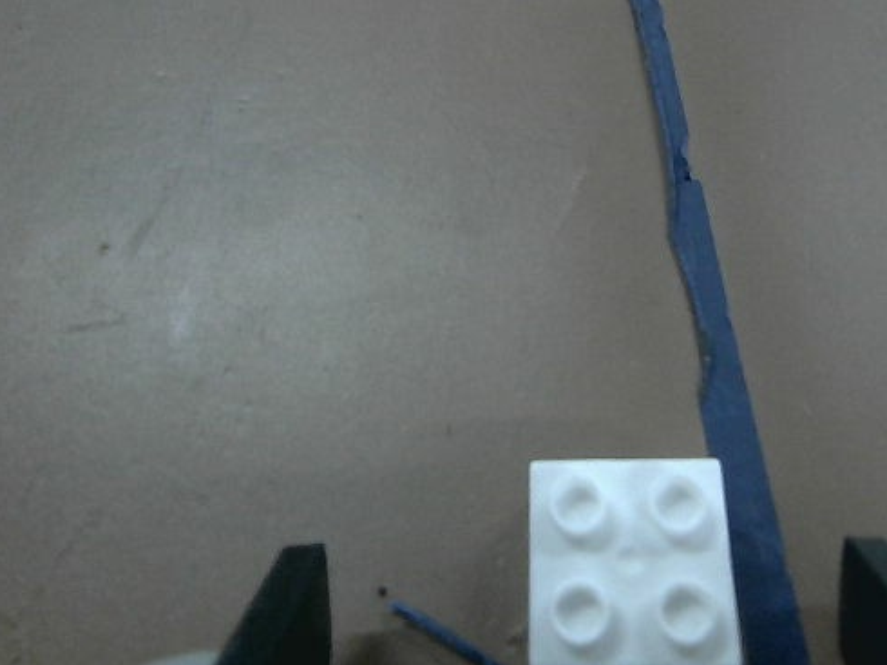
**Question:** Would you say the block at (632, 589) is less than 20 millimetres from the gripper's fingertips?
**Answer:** no

